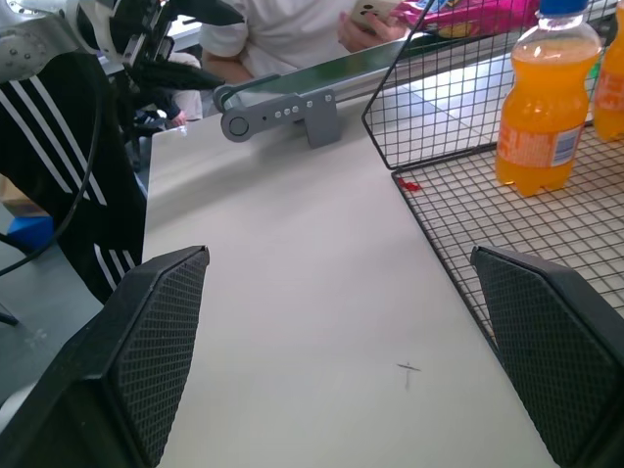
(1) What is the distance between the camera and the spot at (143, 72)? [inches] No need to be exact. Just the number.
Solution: 14
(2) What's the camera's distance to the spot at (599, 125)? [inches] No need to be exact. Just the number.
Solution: 15
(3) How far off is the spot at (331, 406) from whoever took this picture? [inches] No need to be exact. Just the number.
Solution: 9
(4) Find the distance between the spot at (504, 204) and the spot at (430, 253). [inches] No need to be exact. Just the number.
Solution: 4
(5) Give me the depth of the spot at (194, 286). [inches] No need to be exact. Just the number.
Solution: 4
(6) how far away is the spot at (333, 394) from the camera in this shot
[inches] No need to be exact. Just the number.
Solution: 10
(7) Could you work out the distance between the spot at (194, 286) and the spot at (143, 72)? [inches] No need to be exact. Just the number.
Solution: 13
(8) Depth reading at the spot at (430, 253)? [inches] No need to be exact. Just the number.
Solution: 13
